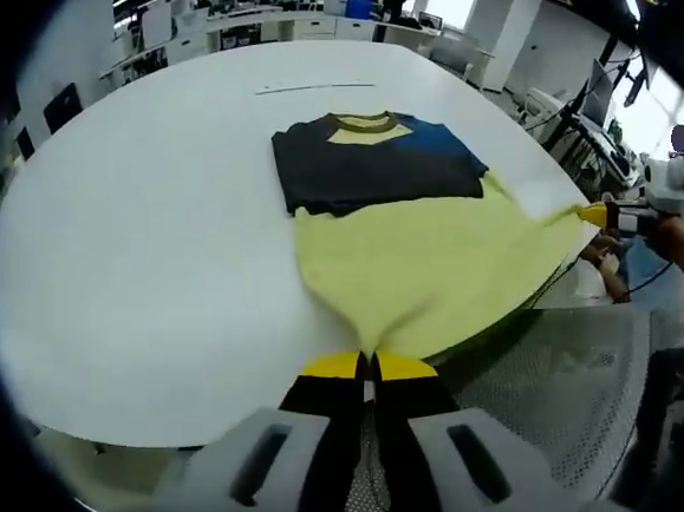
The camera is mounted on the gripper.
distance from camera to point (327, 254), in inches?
It's about 10.2in away.

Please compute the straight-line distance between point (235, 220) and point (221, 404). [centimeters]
The distance is about 19.8cm.

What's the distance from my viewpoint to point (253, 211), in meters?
Roughly 0.280m.

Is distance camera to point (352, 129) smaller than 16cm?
No.

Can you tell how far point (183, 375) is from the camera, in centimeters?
The camera is 18.0cm from point (183, 375).

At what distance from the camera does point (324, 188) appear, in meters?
Around 0.294m.

